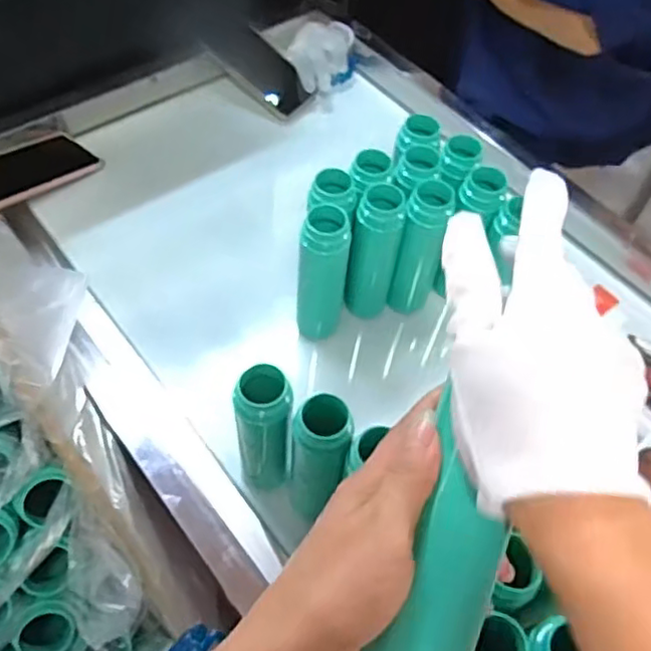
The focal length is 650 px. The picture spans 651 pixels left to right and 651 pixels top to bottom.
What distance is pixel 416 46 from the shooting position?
122.8 centimetres

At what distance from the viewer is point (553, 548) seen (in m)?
0.232

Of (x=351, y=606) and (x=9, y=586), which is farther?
(x=9, y=586)

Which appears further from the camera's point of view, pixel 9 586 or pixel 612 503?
pixel 9 586

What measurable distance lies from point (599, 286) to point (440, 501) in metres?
0.583

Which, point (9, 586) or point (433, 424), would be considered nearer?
point (433, 424)

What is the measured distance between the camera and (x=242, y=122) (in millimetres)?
894

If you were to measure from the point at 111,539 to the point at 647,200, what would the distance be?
52.54 inches

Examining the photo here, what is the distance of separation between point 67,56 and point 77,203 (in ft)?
0.756

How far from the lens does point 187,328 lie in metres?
0.754

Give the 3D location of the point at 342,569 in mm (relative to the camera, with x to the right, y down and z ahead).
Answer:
(6, 90, 240)

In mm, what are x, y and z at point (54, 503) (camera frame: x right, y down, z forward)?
(-189, 124, 453)

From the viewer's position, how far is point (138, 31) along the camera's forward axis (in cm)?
88.5

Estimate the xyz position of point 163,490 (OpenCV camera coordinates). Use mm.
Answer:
(-141, 144, 564)

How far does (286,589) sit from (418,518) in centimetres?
5.9

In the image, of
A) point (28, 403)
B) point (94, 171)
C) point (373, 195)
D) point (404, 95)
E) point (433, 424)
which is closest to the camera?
point (433, 424)

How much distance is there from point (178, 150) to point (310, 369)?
1.140 feet

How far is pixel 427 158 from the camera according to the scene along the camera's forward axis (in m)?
0.636

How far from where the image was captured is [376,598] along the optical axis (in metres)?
0.240

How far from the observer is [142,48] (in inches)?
35.58

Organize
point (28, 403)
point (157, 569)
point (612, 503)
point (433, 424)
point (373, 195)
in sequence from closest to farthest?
point (612, 503) → point (433, 424) → point (28, 403) → point (157, 569) → point (373, 195)

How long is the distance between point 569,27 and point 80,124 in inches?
23.14

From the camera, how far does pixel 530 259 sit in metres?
0.282
